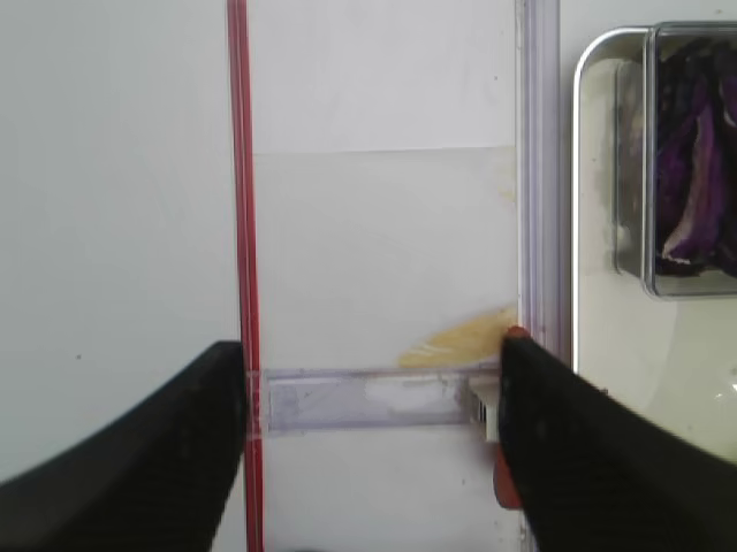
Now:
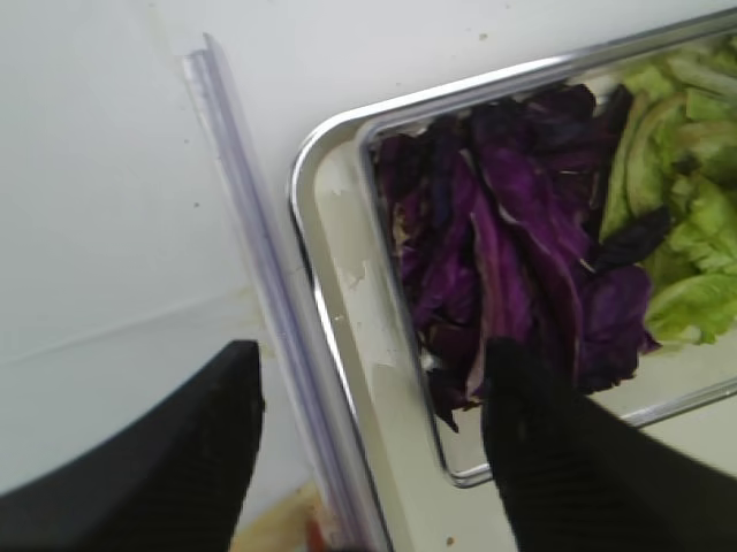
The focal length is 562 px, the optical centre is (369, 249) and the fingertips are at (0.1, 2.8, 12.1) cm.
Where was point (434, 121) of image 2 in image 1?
[695, 39]
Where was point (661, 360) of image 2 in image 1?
out of view
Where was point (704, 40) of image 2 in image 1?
out of view
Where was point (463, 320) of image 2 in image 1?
[672, 197]
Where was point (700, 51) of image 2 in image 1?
out of view
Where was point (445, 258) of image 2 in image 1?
[672, 144]
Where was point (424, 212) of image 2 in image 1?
[665, 107]
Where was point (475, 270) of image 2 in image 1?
[688, 163]
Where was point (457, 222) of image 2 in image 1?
[689, 118]
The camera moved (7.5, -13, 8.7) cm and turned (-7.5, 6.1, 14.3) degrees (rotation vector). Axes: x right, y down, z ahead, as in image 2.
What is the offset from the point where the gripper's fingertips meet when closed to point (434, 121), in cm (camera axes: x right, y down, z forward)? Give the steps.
In image 1: (695, 39)
Lens distortion: small
Without the rotation = (695, 39) rotated by (7.5, -6.1, -14.3) degrees = (568, -106)
Disparity in y = -106 - 121 = -227 px
Pixels from centre = -106 - 249 = -355 px
Depth = (focal length * move down - pixels from centre * move ahead) / disparity = (562 * (-13) - (-355) * 8.7) / (-227) = (-7306 - (-3088.5)) / (-227) = -4217.5 / (-227) = 18.6 cm
Right of the camera = (x - centre x) * depth / focal length = (434 - 369) * 18.6 / 562 = 2.2 cm
Down from the camera = (y - centre y) * depth / focal length = (121 - 249) * 18.6 / 562 = -4.2 cm
Offset = (right, down, depth) - fingertips = (2.2, -4.2, 18.6) - (0.1, 2.8, 12.1) = (2.1, -7.0, 6.5) cm
Between the fingers? no
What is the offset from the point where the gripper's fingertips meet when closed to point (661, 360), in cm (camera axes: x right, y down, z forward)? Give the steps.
In image 1: out of view, so can't triangulate
Depth by eye ~ 26.3 cm
Right of the camera ~ 13.5 cm
Down from the camera ~ 5.1 cm
Offset = (right, down, depth) - fingertips = (13.5, 5.1, 26.3) - (0.1, 2.8, 12.1) = (13.4, 2.3, 14.2) cm
Between the fingers? no
